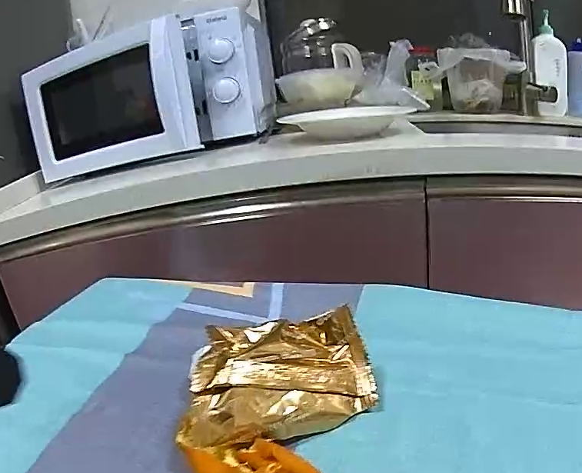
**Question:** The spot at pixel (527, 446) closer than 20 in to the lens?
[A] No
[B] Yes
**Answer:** [B] Yes

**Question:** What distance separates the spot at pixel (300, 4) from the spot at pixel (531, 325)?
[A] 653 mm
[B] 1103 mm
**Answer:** [B] 1103 mm

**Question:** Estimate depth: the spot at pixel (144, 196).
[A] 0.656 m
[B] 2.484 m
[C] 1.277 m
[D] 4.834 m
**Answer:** [A] 0.656 m

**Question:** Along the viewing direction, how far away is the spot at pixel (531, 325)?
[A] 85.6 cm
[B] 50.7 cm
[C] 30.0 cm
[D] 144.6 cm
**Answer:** [C] 30.0 cm

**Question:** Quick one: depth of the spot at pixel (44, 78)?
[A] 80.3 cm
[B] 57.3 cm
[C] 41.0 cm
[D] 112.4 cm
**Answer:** [A] 80.3 cm

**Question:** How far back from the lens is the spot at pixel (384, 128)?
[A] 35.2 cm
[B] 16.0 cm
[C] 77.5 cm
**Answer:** [C] 77.5 cm

